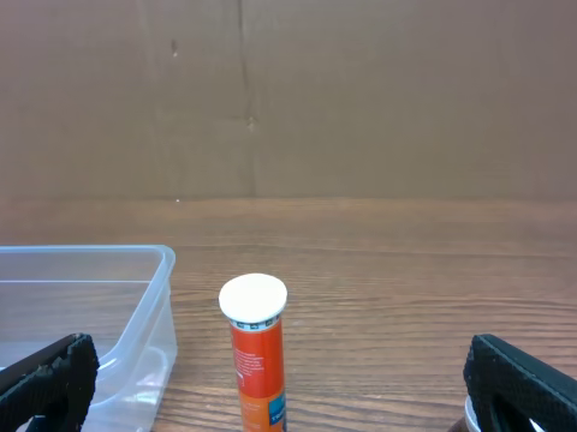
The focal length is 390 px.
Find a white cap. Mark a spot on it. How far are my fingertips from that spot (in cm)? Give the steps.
Where the fingertips would meet: at (274, 357), depth ~ 9.5 cm
White cap: at (253, 294), depth ~ 19.8 cm
Ahead = object depth - fingertip depth = 19.8 - 9.5 = 10.3 cm
Right of the fingertips ~ -1.1 cm
Down from the fingertips ~ 0.6 cm
Straight-line distance = sqrt(ahead**2 + right**2 + down**2) = sqrt(10.3**2 + (-1.1)**2 + 0.6**2) = 10.4 cm
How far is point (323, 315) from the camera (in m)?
0.38
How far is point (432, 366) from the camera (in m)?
0.32
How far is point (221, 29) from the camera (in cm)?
53.4
